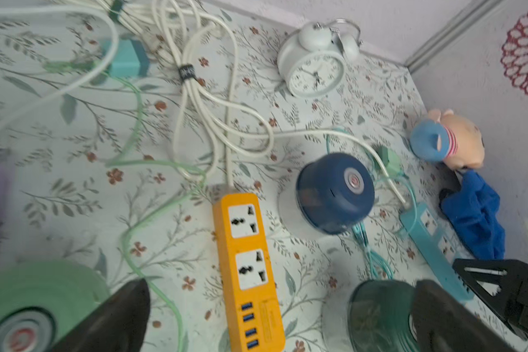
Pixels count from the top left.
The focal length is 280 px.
Give the sideways, vertical and forward/back distances from the fingertips to the mint grinder at pixel [4, 325]. Use centimeters. Roughly is fine. Use signs: + is left and down and forward.
=> (15, 6, 3)
So is the orange power strip at pixel [248, 279] left of the fingers, or right of them?
=> left
8 cm forward along the gripper axis — would that still leave it short of the orange power strip at pixel [248, 279]? True or false?
=> true
